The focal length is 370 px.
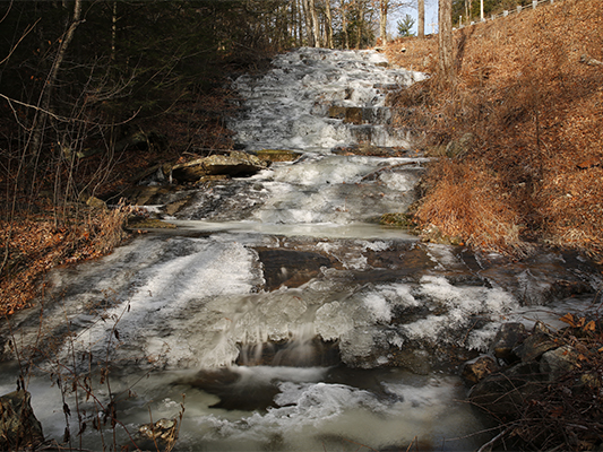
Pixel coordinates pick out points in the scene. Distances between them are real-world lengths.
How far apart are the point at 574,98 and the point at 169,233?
1041 cm

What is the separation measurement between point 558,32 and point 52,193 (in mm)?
17429

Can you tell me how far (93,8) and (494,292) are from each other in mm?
10563

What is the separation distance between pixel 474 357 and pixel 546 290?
1.74 m

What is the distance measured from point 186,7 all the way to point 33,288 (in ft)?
30.2

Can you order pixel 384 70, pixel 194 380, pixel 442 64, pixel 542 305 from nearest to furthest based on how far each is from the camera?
pixel 194 380 → pixel 542 305 → pixel 442 64 → pixel 384 70

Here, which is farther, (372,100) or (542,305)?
(372,100)

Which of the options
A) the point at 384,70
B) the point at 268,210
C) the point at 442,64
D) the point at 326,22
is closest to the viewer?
the point at 268,210

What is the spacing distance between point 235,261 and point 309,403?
299 cm

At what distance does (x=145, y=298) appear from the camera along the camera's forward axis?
5.05m

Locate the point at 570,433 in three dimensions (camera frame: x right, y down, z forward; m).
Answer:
(1.61, 1.25, 2.31)

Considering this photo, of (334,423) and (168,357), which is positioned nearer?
(334,423)

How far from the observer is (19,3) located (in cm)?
827

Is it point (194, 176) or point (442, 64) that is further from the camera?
point (442, 64)

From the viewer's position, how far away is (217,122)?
14.0 metres

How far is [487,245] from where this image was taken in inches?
264

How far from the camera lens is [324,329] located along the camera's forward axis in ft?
14.5

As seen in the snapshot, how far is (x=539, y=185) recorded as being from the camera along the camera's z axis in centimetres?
794

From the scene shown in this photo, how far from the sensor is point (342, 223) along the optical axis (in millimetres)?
8381

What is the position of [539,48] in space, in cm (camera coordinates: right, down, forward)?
(849, -638, 1370)

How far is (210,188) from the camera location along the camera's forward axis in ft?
33.4

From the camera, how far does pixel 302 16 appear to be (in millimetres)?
33525

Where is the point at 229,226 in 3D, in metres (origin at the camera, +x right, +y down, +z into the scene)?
(-1.58, 0.01, 8.10)
